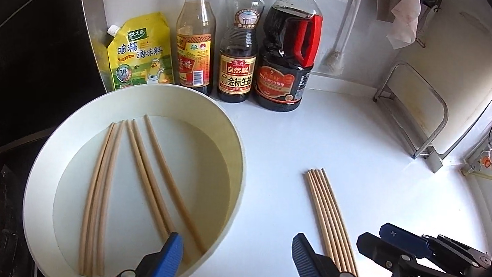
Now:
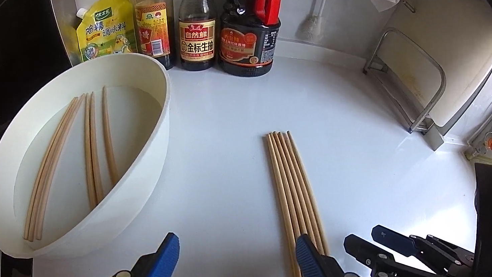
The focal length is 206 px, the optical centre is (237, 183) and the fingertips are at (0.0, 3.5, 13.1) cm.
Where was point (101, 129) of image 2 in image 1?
[155, 158]
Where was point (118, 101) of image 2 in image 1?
[165, 132]
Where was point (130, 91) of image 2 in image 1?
[177, 122]
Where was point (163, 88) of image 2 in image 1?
[215, 124]
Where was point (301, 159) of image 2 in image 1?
[333, 193]
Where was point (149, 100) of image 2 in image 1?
[200, 134]
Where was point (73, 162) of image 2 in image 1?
[129, 191]
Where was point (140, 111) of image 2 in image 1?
[193, 144]
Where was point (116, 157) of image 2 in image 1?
[180, 189]
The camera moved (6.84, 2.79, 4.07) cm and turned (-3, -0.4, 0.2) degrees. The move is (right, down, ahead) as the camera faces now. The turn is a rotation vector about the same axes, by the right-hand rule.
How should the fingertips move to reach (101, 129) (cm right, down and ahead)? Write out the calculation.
Same point in image 1: (155, 158)
Lens distortion: too large to triangulate
Depth ≈ 21.9 cm
Right of the camera ≈ -17.7 cm
Down from the camera ≈ -6.9 cm
Offset = (right, down, depth) − fingertips = (-17.7, -6.9, 21.9) − (0.0, 3.5, 13.1) = (-17.7, -10.4, 8.8) cm
Between the fingers? no
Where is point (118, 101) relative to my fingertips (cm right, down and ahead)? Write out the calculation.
Same point in image 1: (165, 132)
Lens distortion: too large to triangulate
Depth ≈ 24.4 cm
Right of the camera ≈ -17.2 cm
Down from the camera ≈ -11.7 cm
Offset = (right, down, depth) − fingertips = (-17.2, -11.7, 24.4) − (0.0, 3.5, 13.1) = (-17.2, -15.2, 11.3) cm
Between the fingers? no
